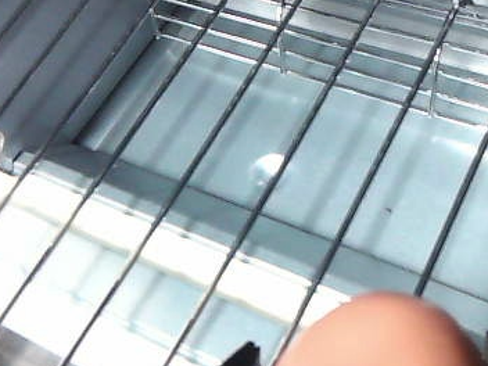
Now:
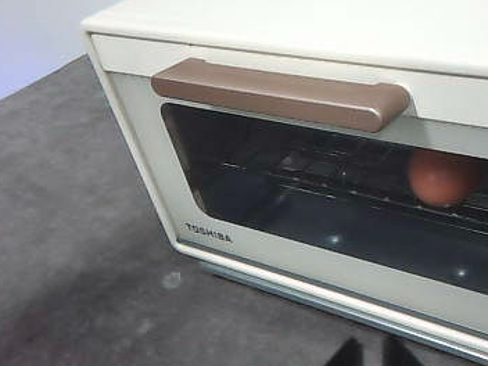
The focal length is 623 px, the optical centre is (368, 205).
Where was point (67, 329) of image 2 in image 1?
out of view
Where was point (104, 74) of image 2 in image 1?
out of view
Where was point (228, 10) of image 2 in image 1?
out of view
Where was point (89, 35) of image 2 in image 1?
out of view
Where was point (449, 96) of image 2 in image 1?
out of view
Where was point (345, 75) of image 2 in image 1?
out of view
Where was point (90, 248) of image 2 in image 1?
out of view
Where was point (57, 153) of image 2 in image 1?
out of view
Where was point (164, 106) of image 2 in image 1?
out of view
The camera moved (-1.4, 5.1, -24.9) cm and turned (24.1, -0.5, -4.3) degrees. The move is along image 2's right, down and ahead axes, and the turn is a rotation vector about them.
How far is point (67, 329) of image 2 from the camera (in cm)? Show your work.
In image 1: out of view, so can't triangulate
Depth: about 45.4 cm
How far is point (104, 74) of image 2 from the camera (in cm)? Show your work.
In image 1: out of view, so can't triangulate
Depth: about 38.4 cm
